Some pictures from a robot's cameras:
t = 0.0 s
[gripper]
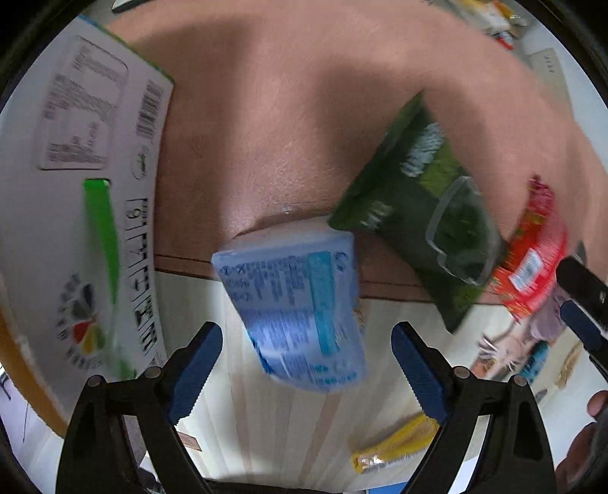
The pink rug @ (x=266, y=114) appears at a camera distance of 4.0 in.
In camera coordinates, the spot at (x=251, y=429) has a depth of 7.1 in.
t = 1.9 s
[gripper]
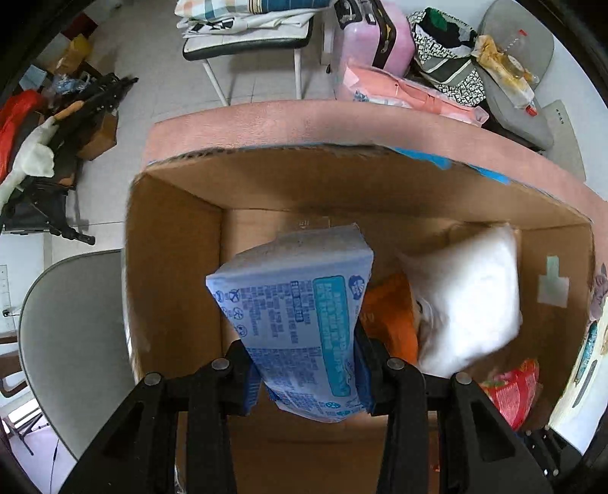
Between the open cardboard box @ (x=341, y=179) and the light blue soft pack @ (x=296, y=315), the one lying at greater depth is the open cardboard box.
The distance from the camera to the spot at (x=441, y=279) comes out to 5.5 in.
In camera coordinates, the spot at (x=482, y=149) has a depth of 7.1 in.
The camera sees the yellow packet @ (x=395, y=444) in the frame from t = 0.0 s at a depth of 6.9 in.
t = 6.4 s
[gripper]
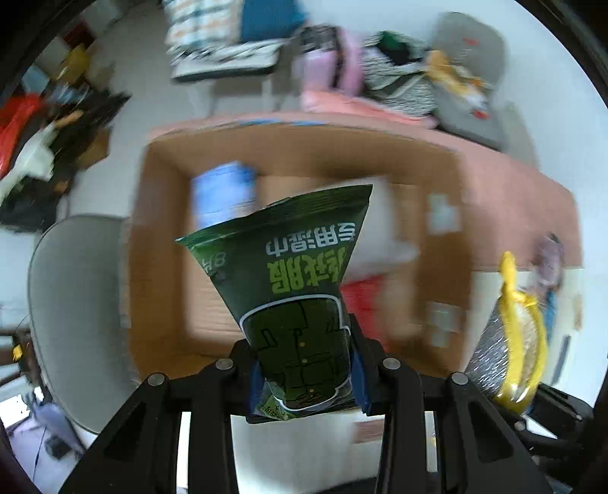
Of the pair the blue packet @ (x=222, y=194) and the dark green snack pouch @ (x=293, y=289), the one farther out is the blue packet.
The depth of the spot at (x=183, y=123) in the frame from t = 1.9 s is 7.5 in.
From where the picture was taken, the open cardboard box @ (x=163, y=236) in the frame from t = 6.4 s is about 8.9 in away.
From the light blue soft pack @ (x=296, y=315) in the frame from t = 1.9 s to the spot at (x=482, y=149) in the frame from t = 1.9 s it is 10.3 in.
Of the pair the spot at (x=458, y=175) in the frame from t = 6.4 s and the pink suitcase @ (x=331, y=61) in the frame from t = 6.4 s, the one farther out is the pink suitcase @ (x=331, y=61) in the frame from t = 6.4 s.
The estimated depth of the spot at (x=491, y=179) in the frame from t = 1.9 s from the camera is 3.1 in.
